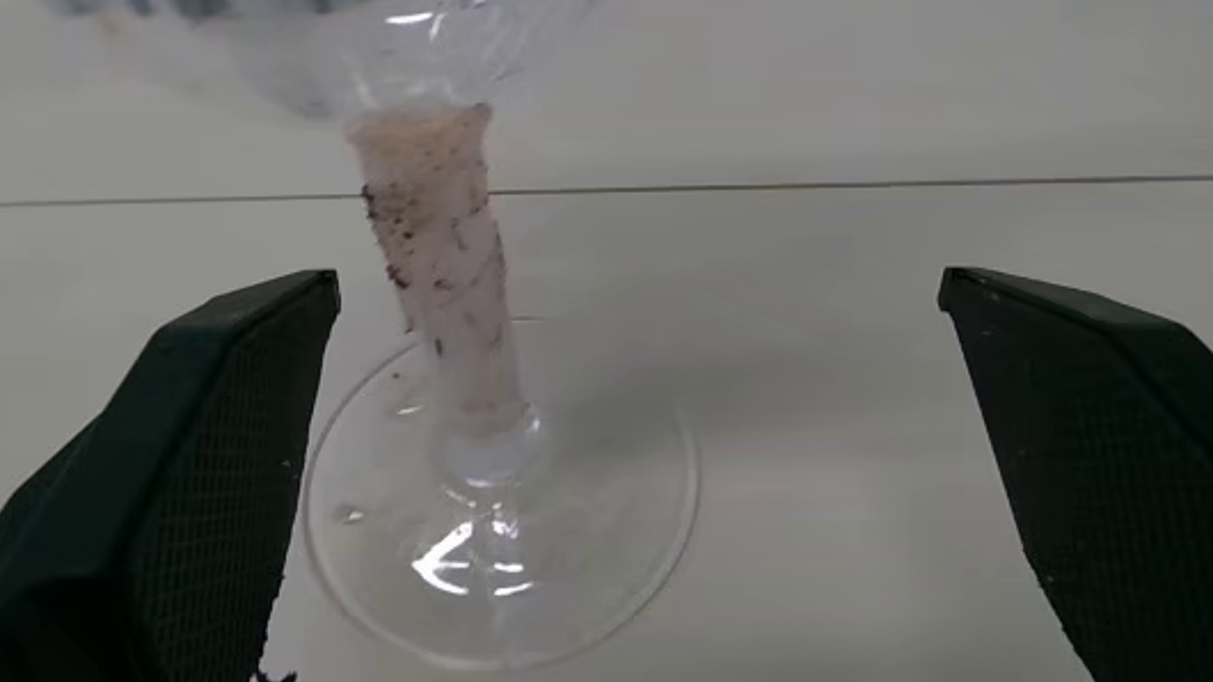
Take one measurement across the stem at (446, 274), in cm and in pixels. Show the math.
Real span ≈ 1.5 cm
Edges: (392, 282), (503, 267)
Span in the image = sqrt((503 - 392)^2 + (282 - 267)^2) = 112 px
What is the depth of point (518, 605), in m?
0.15
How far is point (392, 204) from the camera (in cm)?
10.3
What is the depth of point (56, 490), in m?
0.06
